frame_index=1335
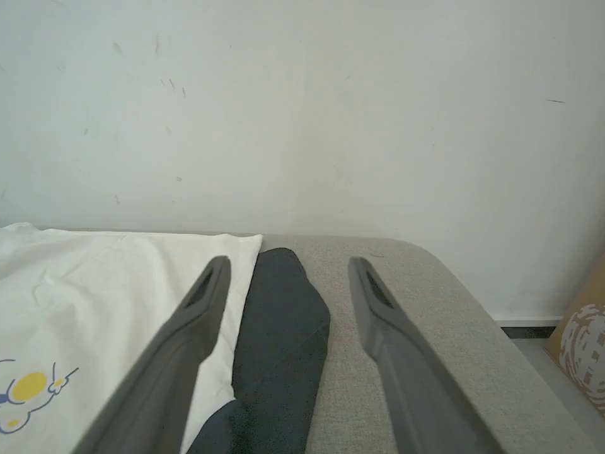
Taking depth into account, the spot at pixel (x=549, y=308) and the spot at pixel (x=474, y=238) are 33.5 centimeters apart.
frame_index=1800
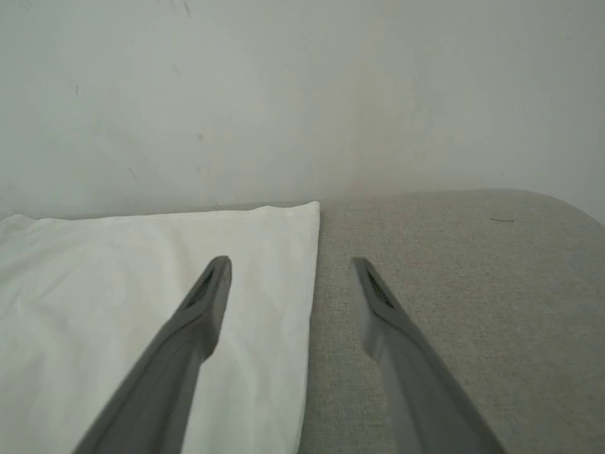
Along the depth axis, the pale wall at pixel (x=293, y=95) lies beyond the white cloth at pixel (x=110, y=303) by 18.8 centimeters.
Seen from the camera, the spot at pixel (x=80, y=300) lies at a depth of 22.6 centimeters.
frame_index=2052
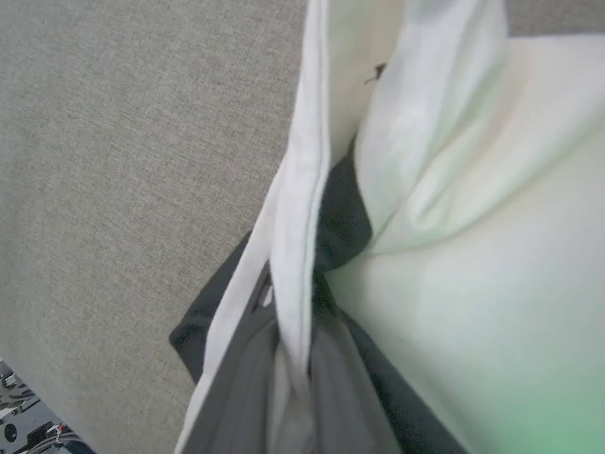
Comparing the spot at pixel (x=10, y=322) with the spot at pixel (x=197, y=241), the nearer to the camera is the spot at pixel (x=197, y=241).
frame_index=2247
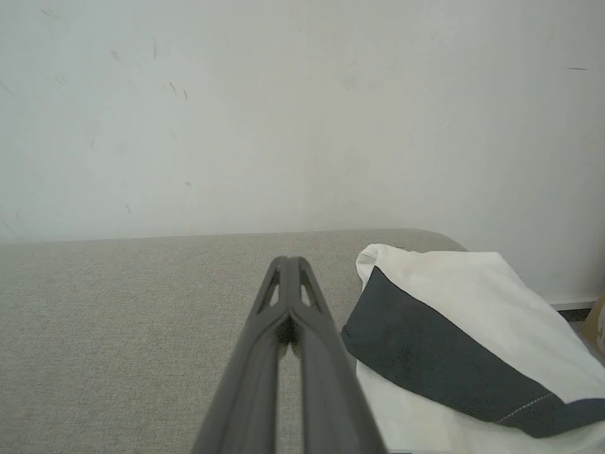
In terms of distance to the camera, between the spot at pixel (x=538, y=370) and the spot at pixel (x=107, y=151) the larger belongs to the spot at pixel (x=107, y=151).
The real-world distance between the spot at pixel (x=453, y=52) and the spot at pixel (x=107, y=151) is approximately 60.6 centimeters.
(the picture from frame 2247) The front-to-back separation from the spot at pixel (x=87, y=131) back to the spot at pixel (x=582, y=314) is 24.1 centimeters.
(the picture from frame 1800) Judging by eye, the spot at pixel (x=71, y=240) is 30.4 centimeters from the camera.
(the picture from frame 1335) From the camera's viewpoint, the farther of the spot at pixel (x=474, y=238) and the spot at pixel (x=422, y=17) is the spot at pixel (x=474, y=238).
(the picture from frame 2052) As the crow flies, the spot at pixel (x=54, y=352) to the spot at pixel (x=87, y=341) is 2.7 centimeters.
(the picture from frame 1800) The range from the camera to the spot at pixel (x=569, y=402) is 16.0 centimeters.
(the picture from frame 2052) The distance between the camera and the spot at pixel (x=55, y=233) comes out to 15.0 centimeters.
